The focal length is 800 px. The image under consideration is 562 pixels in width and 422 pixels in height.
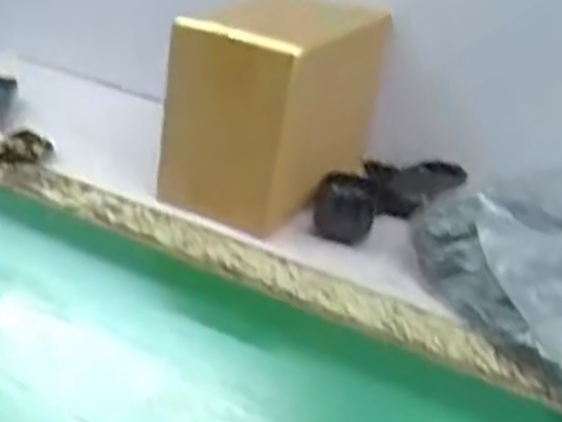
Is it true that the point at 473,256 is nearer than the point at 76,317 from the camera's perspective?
No

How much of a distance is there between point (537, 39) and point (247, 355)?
0.473 m

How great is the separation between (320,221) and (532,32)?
1.027 feet

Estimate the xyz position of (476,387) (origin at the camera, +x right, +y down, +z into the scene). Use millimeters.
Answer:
(127, 115, 535)

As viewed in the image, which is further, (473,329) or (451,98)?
(451,98)

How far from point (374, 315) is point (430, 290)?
62mm

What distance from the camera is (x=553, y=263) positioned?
1.871 ft

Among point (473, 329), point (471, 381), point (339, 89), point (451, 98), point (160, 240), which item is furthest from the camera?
point (451, 98)

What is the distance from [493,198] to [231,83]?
0.749 ft

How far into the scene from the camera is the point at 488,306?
1.988ft

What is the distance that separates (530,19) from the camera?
82.6 centimetres

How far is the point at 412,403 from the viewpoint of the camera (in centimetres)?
52.9

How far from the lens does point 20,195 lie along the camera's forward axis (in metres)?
0.698

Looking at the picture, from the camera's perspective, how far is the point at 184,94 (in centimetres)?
68.1

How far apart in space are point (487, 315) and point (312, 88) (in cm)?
29.2

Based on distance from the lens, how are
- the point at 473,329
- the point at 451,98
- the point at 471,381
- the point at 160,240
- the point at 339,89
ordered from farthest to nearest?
the point at 451,98
the point at 339,89
the point at 160,240
the point at 473,329
the point at 471,381

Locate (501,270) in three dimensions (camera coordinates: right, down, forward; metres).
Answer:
(0.155, 0.042, 0.580)

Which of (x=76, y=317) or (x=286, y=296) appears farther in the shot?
(x=286, y=296)

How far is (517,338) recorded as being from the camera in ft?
1.882

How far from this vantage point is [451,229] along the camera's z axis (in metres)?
0.655

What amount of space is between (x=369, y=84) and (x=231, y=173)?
0.195 m

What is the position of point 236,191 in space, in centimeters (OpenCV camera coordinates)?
(-3.8, -1.7, 69.1)

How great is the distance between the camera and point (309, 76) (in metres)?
0.775
